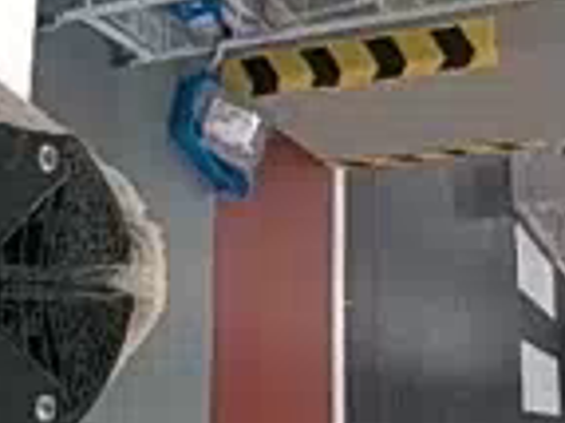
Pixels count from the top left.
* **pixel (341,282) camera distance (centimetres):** 326.5
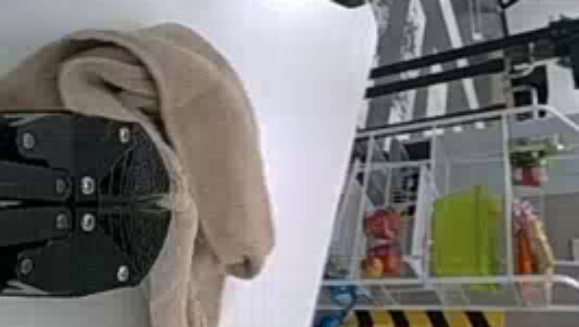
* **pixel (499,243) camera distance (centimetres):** 153.8
